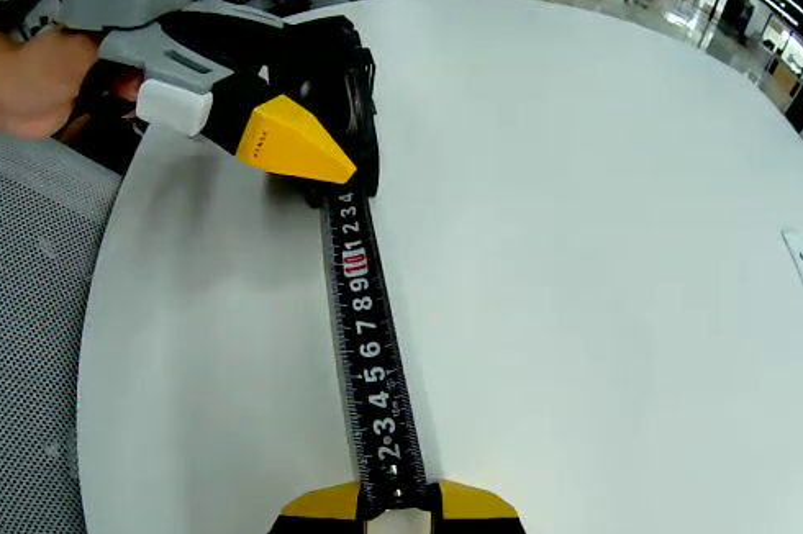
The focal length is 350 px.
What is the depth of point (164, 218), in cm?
18.5
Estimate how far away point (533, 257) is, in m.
0.159
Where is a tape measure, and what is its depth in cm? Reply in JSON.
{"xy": [384, 434], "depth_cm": 11.1}
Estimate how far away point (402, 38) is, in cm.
24.5
